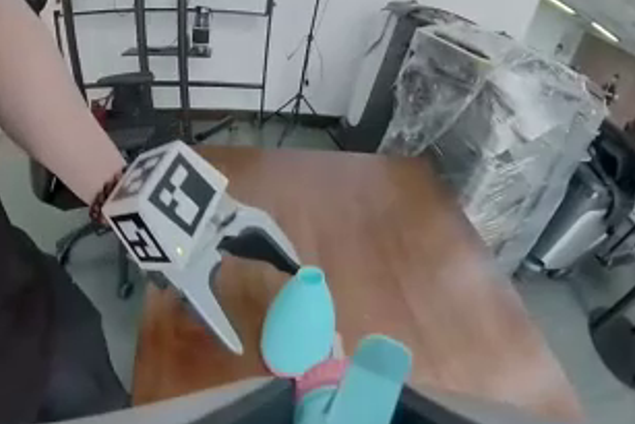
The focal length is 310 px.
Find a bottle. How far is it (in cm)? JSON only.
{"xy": [294, 323], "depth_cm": 28.6}
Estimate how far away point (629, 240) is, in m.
1.690
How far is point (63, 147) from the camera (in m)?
0.220
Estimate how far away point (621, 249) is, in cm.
170.2
